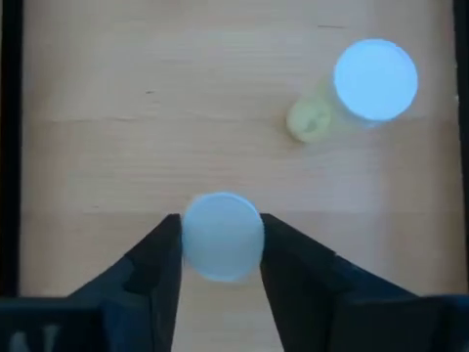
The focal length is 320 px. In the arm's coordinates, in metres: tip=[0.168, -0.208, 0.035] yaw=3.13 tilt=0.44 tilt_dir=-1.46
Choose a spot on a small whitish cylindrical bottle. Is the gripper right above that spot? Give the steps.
Small whitish cylindrical bottle: pixel (221, 236)
Spot straight below the gripper: (222, 224)
Error right in the picture ≈ 0.000 m
Error up in the picture ≈ -0.002 m
Picture right, in the arm's axes = (cos(yaw), sin(yaw)) = (cos(3.13), sin(3.13)) = (-1.000, 0.012)
Picture up, in the arm's axes = (-sin(yaw), cos(yaw)) = (-0.012, -1.000)
Move = error right · picture right + error up · picture up = 0.000 · (-1.000, 0.012) + (-0.002) · (-0.012, -1.000) = (0.000, 0.002) m
Goal = tip + move = (0.168, -0.208) + (0.000, 0.002) = (0.168, -0.206) m
Length of the move = √(0.000² + 0.002²) = 0.002 m
Lined up (within 0.02 m)? 0.002 < 0.02, so yes
